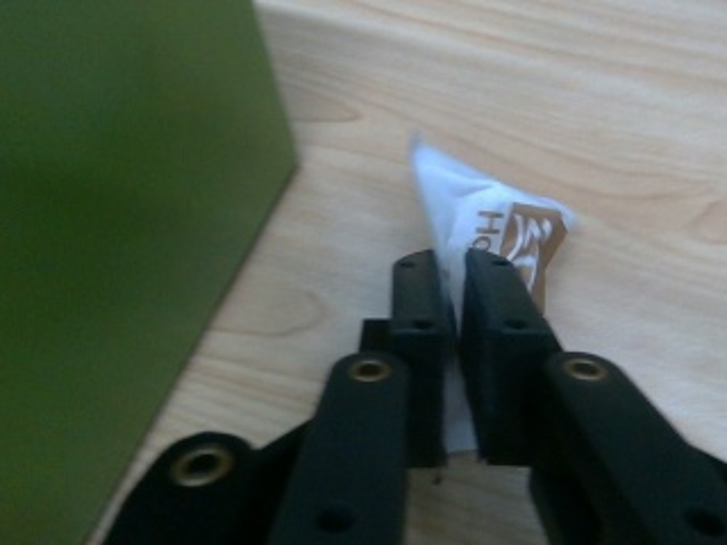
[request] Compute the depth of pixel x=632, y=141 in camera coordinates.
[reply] 5.5 in
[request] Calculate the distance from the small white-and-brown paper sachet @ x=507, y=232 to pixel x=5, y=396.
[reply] 3.6 in
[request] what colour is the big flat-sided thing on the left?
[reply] it's green.
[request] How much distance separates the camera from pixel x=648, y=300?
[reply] 4.6 in
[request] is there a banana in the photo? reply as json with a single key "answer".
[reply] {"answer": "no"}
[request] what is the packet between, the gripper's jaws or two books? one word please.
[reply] jaws
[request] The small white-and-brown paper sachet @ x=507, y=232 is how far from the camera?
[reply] 4.1 in
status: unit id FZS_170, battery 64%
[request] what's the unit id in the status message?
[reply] it's FZS_170
